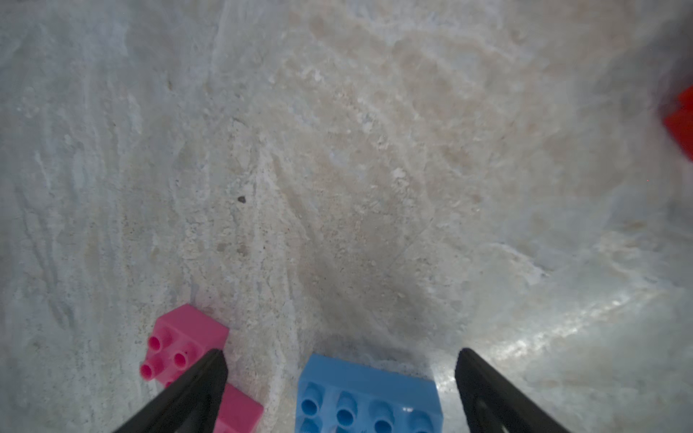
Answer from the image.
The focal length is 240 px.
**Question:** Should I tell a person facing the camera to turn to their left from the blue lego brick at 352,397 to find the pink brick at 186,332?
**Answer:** no

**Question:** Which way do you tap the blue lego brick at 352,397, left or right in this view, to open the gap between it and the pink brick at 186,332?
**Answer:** right

